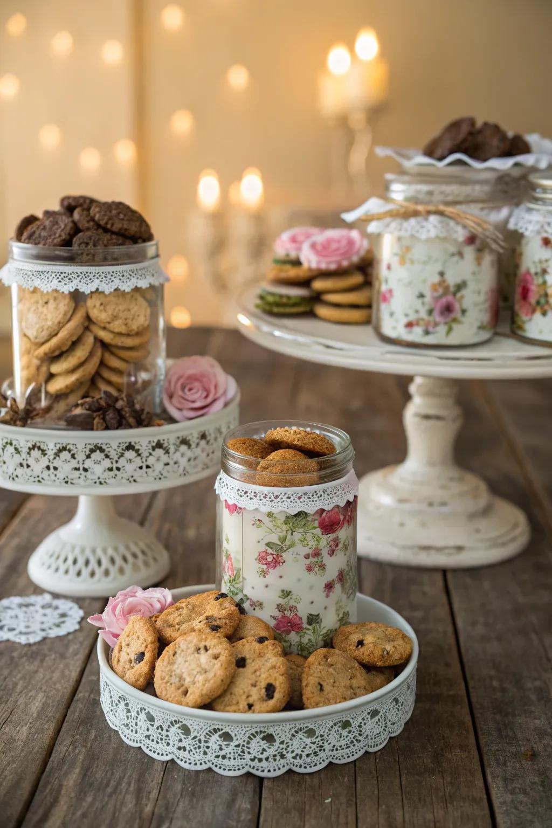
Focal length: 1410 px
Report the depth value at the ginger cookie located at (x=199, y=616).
About 88.2 centimeters

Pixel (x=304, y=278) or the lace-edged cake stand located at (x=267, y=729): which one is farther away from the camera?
Pixel (x=304, y=278)

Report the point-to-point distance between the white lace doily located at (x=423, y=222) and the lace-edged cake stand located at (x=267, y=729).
About 41.5 centimeters

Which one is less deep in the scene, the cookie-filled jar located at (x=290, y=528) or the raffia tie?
The cookie-filled jar

